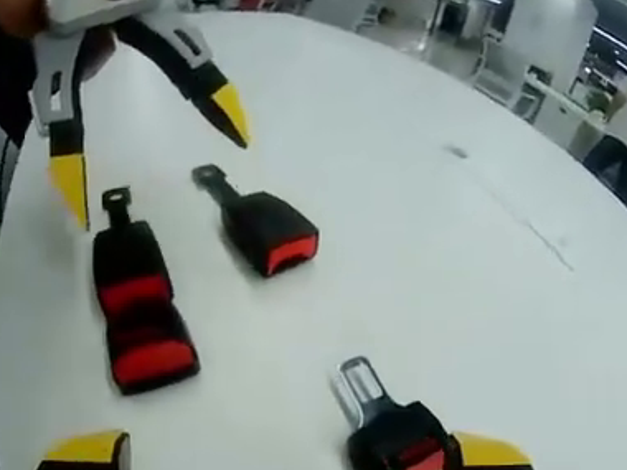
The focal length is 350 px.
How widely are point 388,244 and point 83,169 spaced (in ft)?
0.86

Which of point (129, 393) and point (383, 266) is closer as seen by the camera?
point (129, 393)

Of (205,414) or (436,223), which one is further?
(436,223)

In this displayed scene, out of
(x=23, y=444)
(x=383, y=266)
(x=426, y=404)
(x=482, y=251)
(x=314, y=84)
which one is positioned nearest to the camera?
(x=23, y=444)

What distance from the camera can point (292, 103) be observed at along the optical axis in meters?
0.52

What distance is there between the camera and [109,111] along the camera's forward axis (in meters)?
0.44

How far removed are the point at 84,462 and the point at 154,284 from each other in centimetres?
15.3

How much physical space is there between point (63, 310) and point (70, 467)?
0.19 m

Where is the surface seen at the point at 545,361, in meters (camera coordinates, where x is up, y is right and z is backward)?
(-0.106, 0.222, -0.260)

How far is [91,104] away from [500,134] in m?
0.83

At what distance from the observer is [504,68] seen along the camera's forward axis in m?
2.44

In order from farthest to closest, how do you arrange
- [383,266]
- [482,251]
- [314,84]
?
1. [314,84]
2. [482,251]
3. [383,266]

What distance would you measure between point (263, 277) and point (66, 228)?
186 mm

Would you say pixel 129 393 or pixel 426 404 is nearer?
pixel 129 393

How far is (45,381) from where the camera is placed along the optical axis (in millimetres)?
155

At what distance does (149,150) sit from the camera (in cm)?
37.0

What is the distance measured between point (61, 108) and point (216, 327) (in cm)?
17.6

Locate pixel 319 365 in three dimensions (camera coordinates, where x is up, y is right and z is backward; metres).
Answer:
(-0.083, 0.005, -0.214)

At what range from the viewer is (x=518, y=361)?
0.25m

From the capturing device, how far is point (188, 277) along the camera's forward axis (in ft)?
0.81

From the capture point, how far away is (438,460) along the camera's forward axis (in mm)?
154

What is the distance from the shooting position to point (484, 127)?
0.70 meters

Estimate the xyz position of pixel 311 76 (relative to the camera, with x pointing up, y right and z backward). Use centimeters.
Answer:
(31.0, 0.3, -63.4)
